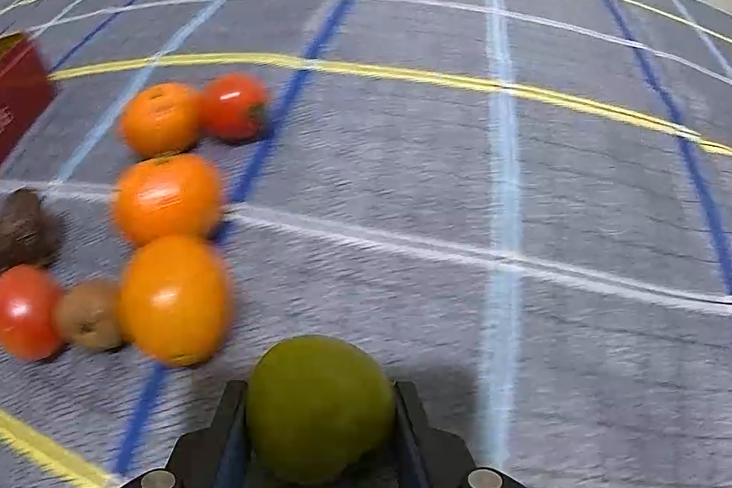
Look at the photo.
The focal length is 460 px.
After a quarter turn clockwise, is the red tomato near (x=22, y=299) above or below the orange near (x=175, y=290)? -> above
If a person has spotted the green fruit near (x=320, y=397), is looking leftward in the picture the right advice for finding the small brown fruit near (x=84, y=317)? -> yes
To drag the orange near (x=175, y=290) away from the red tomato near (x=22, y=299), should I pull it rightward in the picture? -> yes
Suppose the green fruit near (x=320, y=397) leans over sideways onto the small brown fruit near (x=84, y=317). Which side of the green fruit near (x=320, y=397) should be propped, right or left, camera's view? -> left
